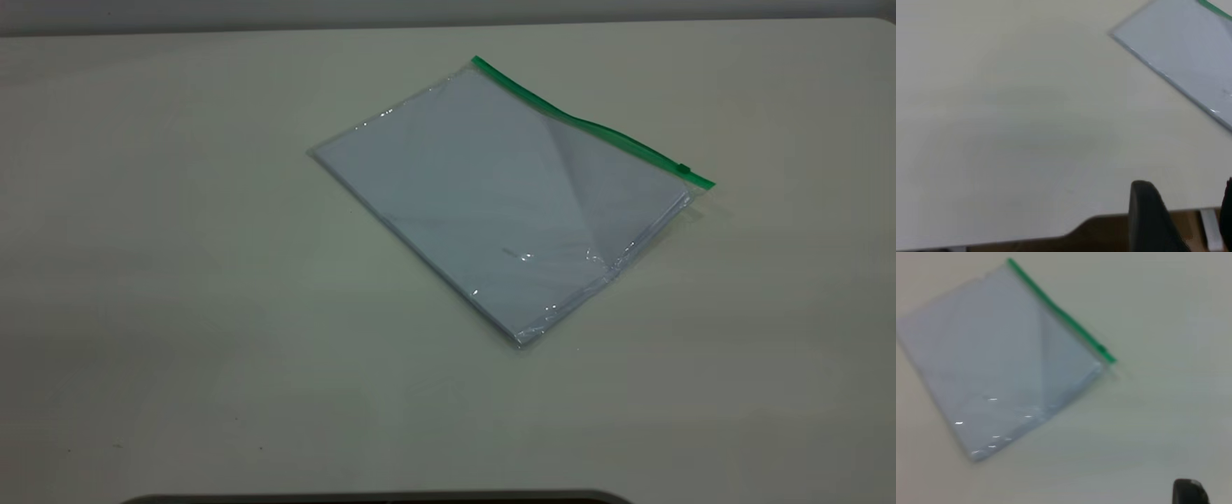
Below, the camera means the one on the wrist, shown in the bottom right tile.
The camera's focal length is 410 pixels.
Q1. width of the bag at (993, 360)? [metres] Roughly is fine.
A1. 0.23

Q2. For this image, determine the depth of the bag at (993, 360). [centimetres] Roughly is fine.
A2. 60

